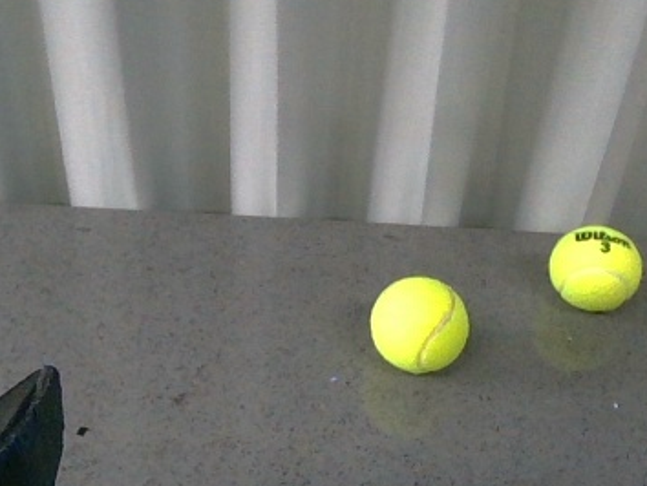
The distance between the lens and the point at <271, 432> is 45.4 centimetres.
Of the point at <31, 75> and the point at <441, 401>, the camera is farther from the point at <31, 75>.
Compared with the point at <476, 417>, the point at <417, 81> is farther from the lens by 13.9 centimetres.
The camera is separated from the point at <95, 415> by 45.5 centimetres.
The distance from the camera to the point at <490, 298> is 60.0 centimetres.
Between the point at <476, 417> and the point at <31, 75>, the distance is 47.5 centimetres.
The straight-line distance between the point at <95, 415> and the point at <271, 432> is 11.2 centimetres.
